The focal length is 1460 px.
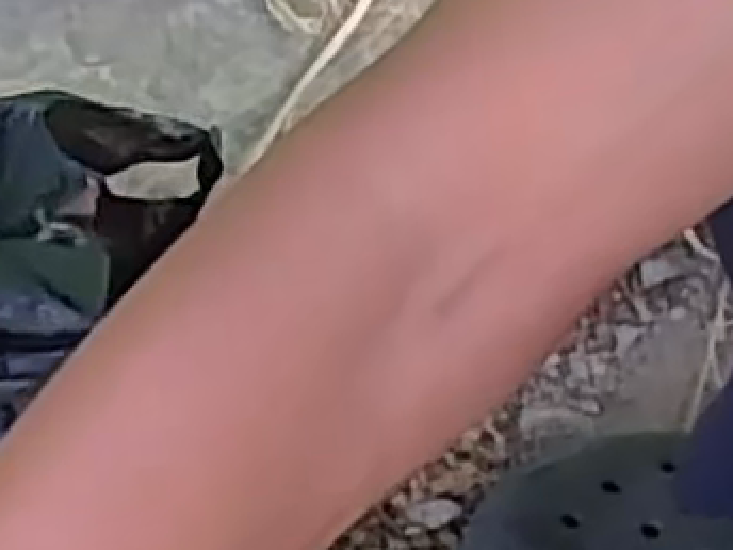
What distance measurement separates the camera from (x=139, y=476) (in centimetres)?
29.4

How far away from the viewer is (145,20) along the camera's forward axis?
80.6cm

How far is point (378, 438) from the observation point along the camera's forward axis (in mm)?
306

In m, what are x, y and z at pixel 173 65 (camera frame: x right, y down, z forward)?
(-0.105, -0.114, 0.787)

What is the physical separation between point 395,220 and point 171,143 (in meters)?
0.403

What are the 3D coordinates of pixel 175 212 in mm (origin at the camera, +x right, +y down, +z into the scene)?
(-86, -28, 654)

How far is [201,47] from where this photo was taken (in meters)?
0.794

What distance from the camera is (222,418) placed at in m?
0.292

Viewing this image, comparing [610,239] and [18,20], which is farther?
[18,20]

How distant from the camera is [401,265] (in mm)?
284

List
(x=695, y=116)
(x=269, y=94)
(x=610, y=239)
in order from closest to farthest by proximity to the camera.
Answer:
(x=695, y=116) < (x=610, y=239) < (x=269, y=94)

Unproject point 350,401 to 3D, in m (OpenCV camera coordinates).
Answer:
(-0.003, 0.026, 0.298)

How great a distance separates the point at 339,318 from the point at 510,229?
0.038 m

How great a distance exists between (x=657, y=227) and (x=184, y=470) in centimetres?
10.5

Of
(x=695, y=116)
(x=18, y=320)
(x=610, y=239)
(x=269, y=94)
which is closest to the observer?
(x=695, y=116)

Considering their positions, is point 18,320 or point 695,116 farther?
point 18,320

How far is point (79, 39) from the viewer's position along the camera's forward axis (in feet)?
2.639

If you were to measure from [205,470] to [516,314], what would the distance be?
0.070m

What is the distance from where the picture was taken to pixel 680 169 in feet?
0.869

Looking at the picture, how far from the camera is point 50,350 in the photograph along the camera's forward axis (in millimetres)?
558

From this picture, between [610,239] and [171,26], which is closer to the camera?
[610,239]

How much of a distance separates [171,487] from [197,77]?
1.682ft

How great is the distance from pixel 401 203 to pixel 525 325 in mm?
40
